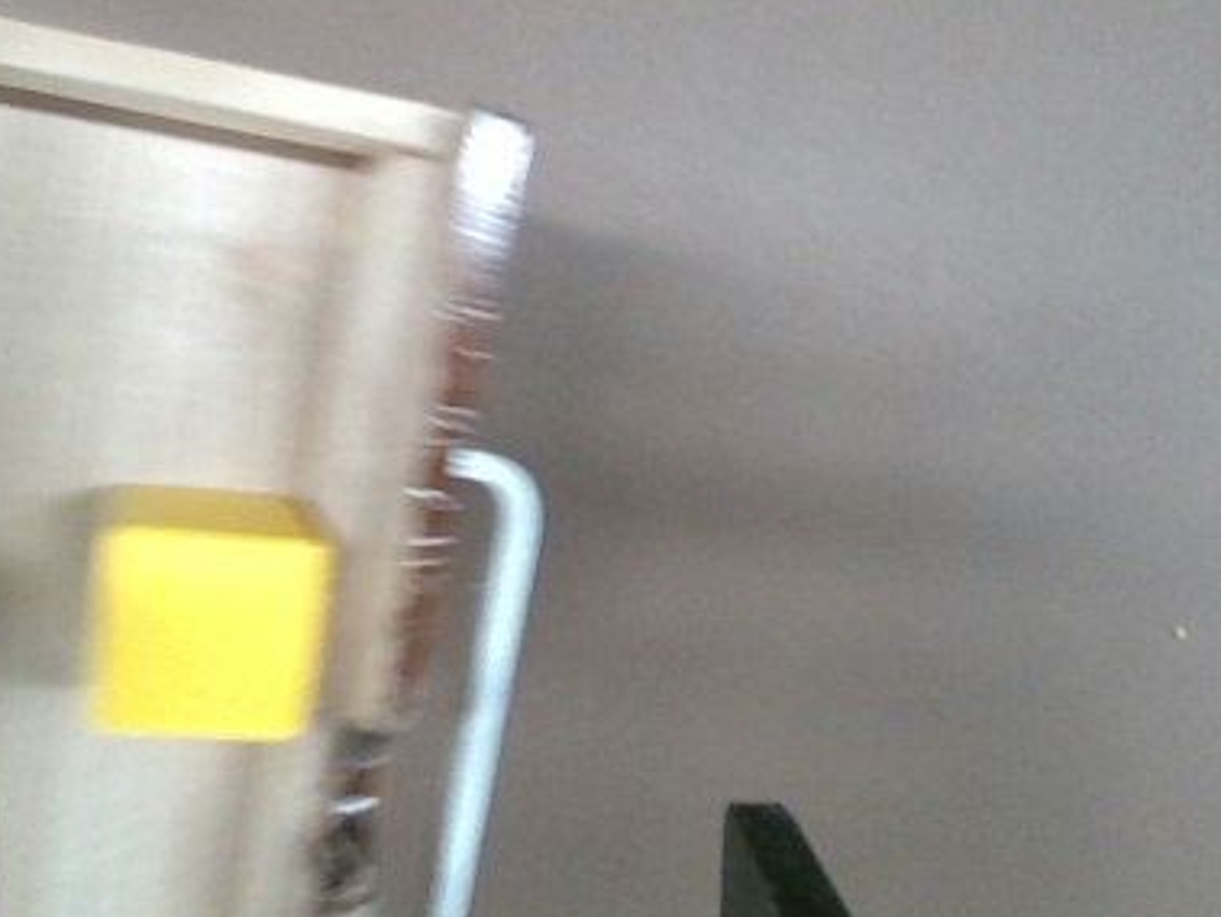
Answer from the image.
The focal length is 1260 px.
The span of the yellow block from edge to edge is 49 millimetres.
